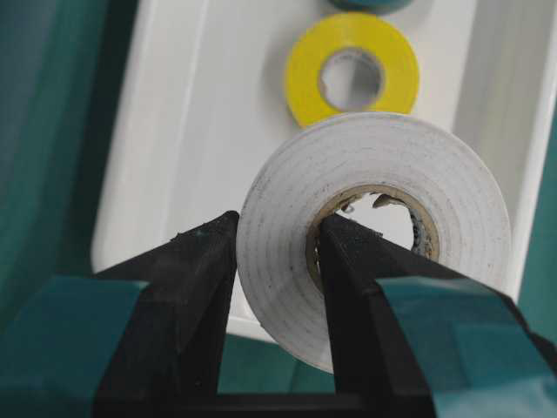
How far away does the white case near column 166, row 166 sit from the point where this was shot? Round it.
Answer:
Approx. 33 centimetres
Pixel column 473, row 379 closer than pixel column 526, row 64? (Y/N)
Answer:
Y
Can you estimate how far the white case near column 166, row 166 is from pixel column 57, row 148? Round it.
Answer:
Approx. 7 centimetres
